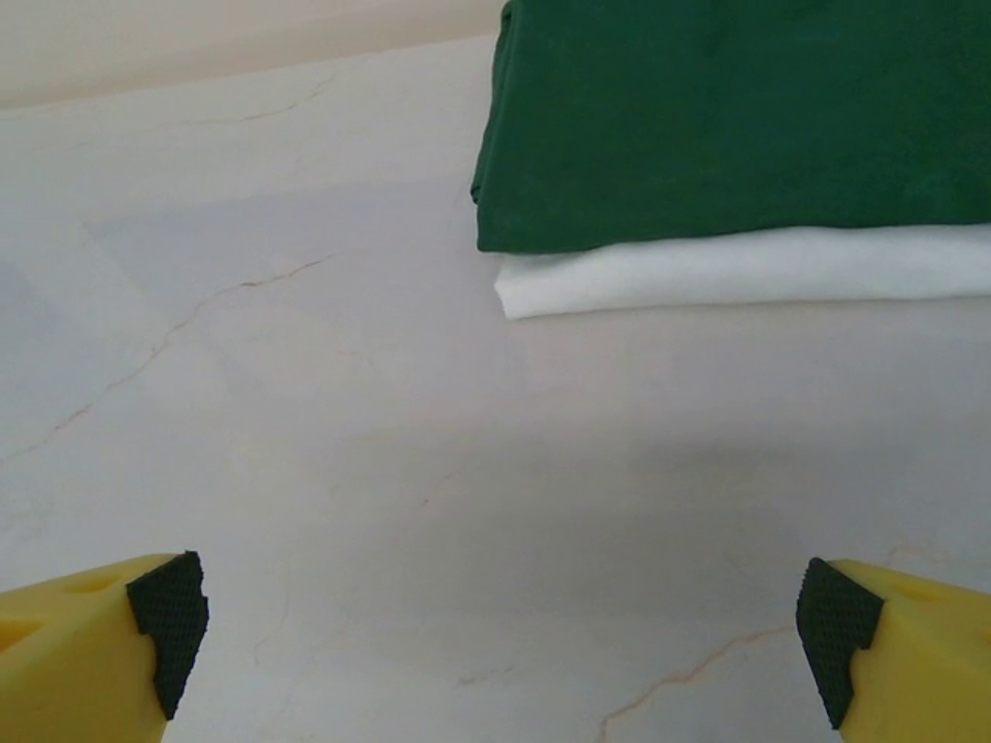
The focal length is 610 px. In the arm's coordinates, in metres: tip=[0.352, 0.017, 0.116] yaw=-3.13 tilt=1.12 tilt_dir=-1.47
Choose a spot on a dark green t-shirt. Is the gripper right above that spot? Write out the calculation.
Dark green t-shirt: at (744, 115)
Spot straight below the gripper: (560, 701)
Offset right in the picture ≈ 0.096 m
Offset up in the picture ≈ 0.219 m
Picture right, in the arm's axes = (cos(yaw), sin(yaw)) = (cos(-3.13), sin(-3.13)) = (-1.000, -0.012)
Picture up, in the arm's axes = (-sin(yaw), cos(yaw)) = (0.012, -1.000)
Move = offset right * picture right + offset up * picture up = 0.096 * (-1.000, -0.012) + 0.219 * (0.012, -1.000) = (-0.093, -0.220) m
Target = tip + move = (0.352, 0.017) + (-0.093, -0.220) = (0.259, -0.203) m
Length of the move = sqrt((-0.093)^2 + (-0.220)^2) = 0.239 m
Lined up (within 0.02 m)? 0.239 >= 0.02, so no
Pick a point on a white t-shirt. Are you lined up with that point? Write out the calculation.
White t-shirt: at (726, 270)
Spot straight below the gripper: (560, 701)
Offset right in the picture ≈ 0.077 m
Offset up in the picture ≈ 0.150 m
Picture right, in the arm's axes = (cos(yaw), sin(yaw)) = (cos(-3.13), sin(-3.13)) = (-1.000, -0.012)
Picture up, in the arm's axes = (-sin(yaw), cos(yaw)) = (0.012, -1.000)
Move = offset right * picture right + offset up * picture up = 0.077 * (-1.000, -0.012) + 0.150 * (0.012, -1.000) = (-0.075, -0.151) m
Target = tip + move = (0.352, 0.017) + (-0.075, -0.151) = (0.277, -0.134) m
Length of the move = sqrt((-0.075)^2 + (-0.151)^2) = 0.169 m
Lined up (within 0.02 m)? 0.169 >= 0.02, so no
